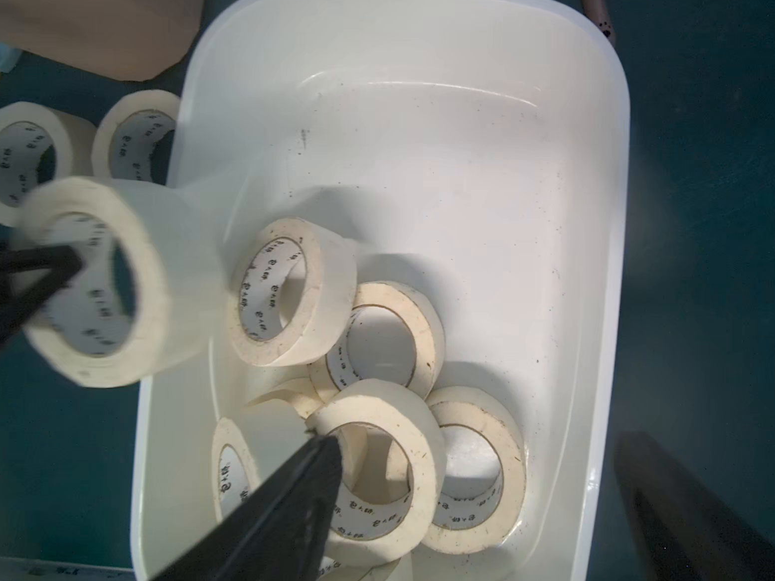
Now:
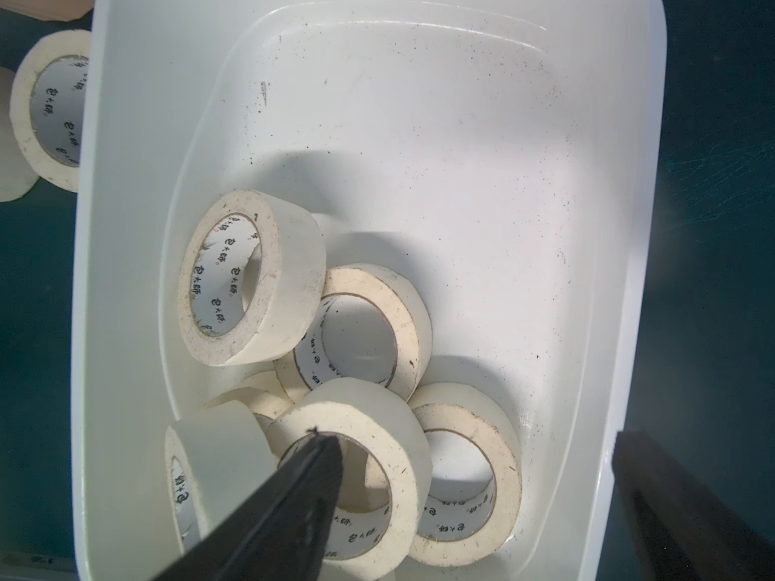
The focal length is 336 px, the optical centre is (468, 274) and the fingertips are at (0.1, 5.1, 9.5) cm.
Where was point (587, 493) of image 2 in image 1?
[579, 484]
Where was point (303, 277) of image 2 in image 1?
[339, 290]
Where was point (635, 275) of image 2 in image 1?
[613, 282]
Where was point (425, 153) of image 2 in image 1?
[439, 187]
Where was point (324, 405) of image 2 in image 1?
[356, 398]
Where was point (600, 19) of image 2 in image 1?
[581, 83]
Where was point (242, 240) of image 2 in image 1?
[282, 261]
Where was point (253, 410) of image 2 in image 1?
[293, 406]
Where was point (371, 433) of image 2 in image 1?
[396, 422]
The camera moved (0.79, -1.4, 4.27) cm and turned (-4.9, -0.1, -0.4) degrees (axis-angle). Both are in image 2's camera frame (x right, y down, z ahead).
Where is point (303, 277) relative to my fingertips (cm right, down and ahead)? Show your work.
Match in image 1: (339, 290)
Lens distortion: small
Without the rotation = (339, 290) rotated by (4.9, 0.1, 0.4) degrees = (340, 260)
Parallax in x = 340 - 303 = 37 px
Pixels from centre = 340 - 468 = -128 px
Depth = (focal length * move right - pixels from centre * move ahead) / parallax = (336 * 0.79 - (-128) * 4.27) / 37 = (265.44 - (-546.56)) / 37 = 812 / 37 = 21.9 cm
Right of the camera = (x - centre x) * depth / focal length = (303 - 468) * 21.9 / 336 = -10.8 cm
Down from the camera = (y - centre y) * depth / focal length = (277 - 274) * 21.9 / 336 = 0.2 cm
From the fingertips = (right, down, depth) - fingertips = (-10.8, 0.2, 21.9) - (0.1, 5.1, 9.5) = (-10.9, -4.9, 12.4) cm
Between the fingers? no
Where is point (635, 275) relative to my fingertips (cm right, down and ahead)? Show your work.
Match in image 1: (613, 282)
Lens distortion: small
Without the rotation = (613, 282) rotated by (4.9, 0.1, 0.4) degrees = (614, 254)
Parallax in x = 614 - 635 = -21 px
Pixels from centre = 614 - 468 = 146 px
Depth = (focal length * move right - pixels from centre * move ahead) / parallax = (336 * 0.79 - 146 * 4.27) / (-21) = (265.44 - 623.42) / (-21) = -357.98 / (-21) = 17.0 cm
Right of the camera = (x - centre x) * depth / focal length = (635 - 468) * 17.0 / 336 = 8.4 cm
Down from the camera = (y - centre y) * depth / focal length = (275 - 274) * 17.0 / 336 = 0.1 cm
From the fingertips = (right, down, depth) - fingertips = (8.4, 0.1, 17.0) - (0.1, 5.1, 9.5) = (8.3, -5.0, 7.5) cm
Between the fingers? no
